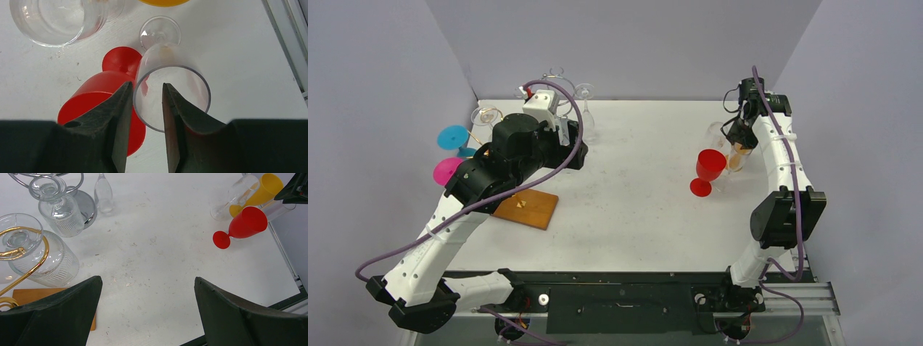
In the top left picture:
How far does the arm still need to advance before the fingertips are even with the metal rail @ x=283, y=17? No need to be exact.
Around 19 cm
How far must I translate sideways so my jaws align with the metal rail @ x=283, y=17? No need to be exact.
Right by 23 cm
